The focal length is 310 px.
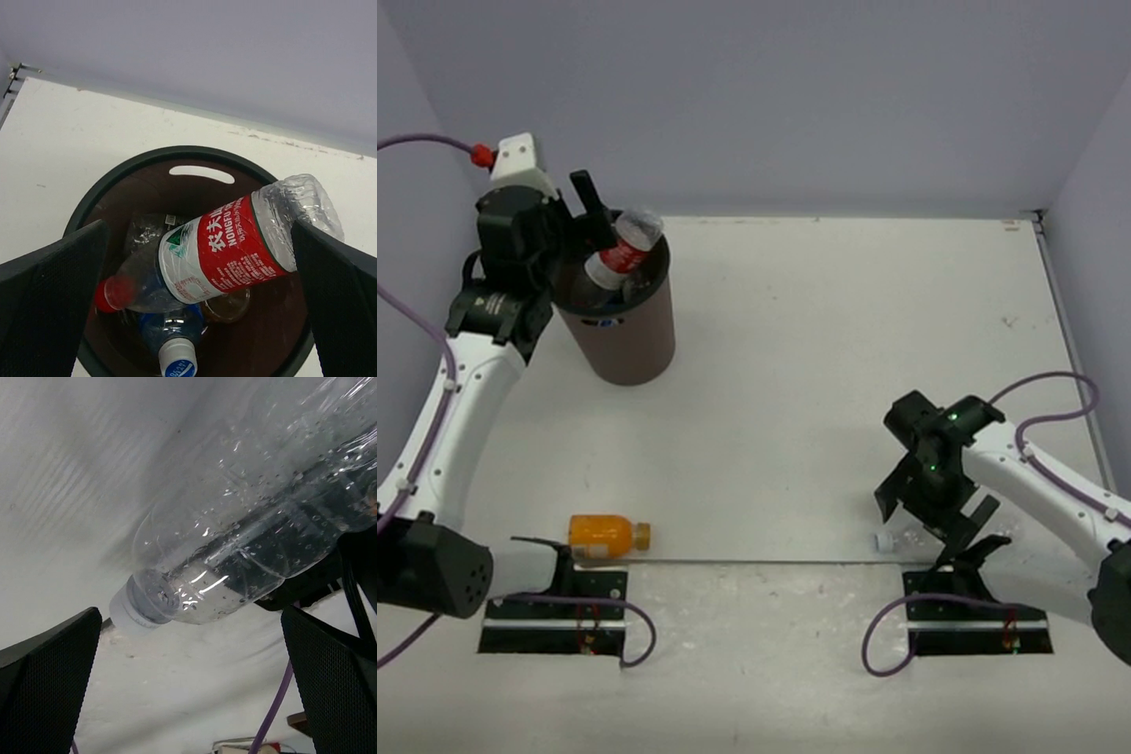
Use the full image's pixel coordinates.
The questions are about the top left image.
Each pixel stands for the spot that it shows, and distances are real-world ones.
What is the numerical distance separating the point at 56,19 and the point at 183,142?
0.885 ft

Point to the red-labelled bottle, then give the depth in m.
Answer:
(231, 251), 0.199 m

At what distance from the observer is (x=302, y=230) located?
0.135 meters

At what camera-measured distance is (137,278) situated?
24.6 centimetres

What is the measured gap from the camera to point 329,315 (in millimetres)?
104

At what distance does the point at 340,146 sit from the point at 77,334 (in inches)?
24.41

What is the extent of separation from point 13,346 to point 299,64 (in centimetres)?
51.2

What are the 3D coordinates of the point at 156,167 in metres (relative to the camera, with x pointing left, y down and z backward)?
(0.027, -0.019, -0.267)

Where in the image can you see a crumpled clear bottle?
(145, 231)

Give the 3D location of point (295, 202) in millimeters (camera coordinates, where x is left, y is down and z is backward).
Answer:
(-64, 8, -177)

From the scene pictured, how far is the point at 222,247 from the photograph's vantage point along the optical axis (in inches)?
7.96

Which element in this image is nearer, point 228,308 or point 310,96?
point 228,308

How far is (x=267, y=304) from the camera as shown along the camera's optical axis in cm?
28.2

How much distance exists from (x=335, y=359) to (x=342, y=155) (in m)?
0.574

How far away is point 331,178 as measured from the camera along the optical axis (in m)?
0.569

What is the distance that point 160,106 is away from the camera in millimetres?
579

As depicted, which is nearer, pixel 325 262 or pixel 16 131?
pixel 325 262

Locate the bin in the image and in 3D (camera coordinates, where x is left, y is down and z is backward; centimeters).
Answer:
(192, 150), at (-0.4, -3.2, -25.9)

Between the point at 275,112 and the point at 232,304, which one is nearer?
the point at 232,304

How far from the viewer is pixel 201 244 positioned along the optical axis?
213 millimetres

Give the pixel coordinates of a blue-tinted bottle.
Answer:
(169, 350)
